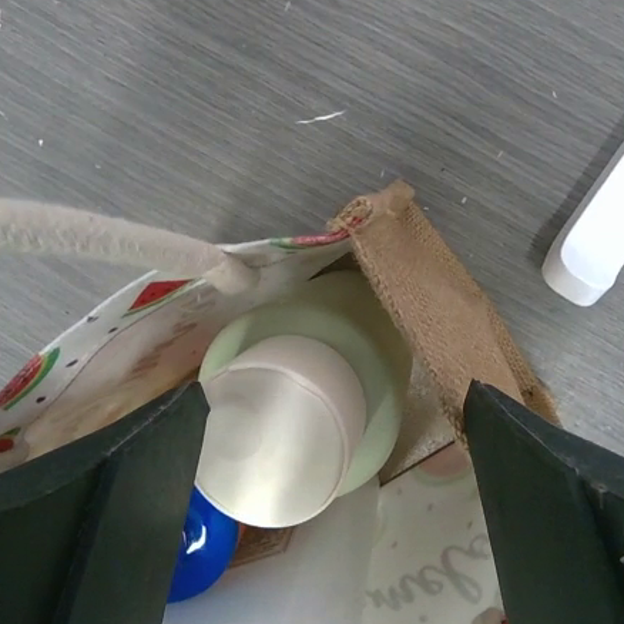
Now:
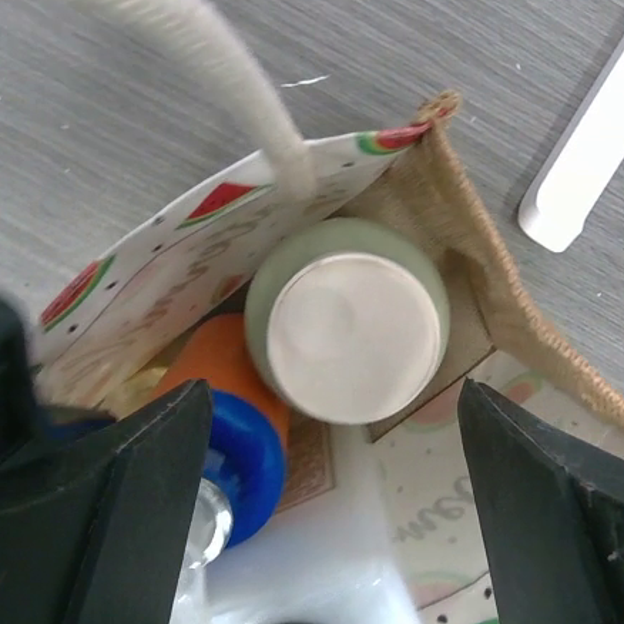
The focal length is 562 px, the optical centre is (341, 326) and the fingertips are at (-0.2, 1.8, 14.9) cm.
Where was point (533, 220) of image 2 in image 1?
[556, 270]
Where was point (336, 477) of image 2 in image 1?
[290, 541]
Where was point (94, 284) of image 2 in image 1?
[48, 367]
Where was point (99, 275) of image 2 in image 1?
[49, 361]
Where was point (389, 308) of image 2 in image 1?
[294, 421]
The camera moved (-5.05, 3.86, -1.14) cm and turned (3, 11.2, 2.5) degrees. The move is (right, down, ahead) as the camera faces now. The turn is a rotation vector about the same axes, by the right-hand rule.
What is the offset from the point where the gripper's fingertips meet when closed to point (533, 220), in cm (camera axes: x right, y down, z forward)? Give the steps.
Match in image 1: (556, 270)
Lens distortion: small
Corrected for the turn = (556, 270) rotated by (-3, -11.2, -2.5) degrees = (435, 295)
Shift in x = 435 - 533 = -98 px
Pixels from centre = 435 - 341 = 94 px
Depth = (focal length * move right - pixels from centre * move ahead) / shift = (562 * (-5.05) - 94 * (-1.14)) / (-98) = (-2838.1 - (-107.16)) / (-98) = -2730.94 / (-98) = 27.9 cm
Right of the camera = (x - centre x) * depth / focal length = (533 - 341) * 27.9 / 562 = 9.5 cm
Down from the camera = (y - centre y) * depth / focal length = (220 - 326) * 27.9 / 562 = -5.3 cm
From the fingertips = (right, down, depth) - fingertips = (9.5, -5.3, 27.9) - (-0.2, 1.8, 14.9) = (9.7, -7.1, 13.0) cm
Between the fingers? no
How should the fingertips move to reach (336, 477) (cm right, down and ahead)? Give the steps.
Match in image 1: (290, 541)
Lens distortion: small
Corrected for the turn = (290, 541) rotated by (-3, -11.2, -2.5) degrees = (184, 589)
Shift in x = 184 - 336 = -152 px
Pixels from centre = 184 - 341 = -157 px
Depth = (focal length * move right - pixels from centre * move ahead) / shift = (562 * (-5.05) - (-157) * (-1.14)) / (-152) = (-2838.1 - 178.98) / (-152) = -3017.08 / (-152) = 19.8 cm
Right of the camera = (x - centre x) * depth / focal length = (336 - 341) * 19.8 / 562 = -0.2 cm
Down from the camera = (y - centre y) * depth / focal length = (477 - 326) * 19.8 / 562 = 5.3 cm
From the fingertips = (right, down, depth) - fingertips = (-0.2, 5.3, 19.8) - (-0.2, 1.8, 14.9) = (0.0, 3.5, 4.9) cm
Between the fingers? no
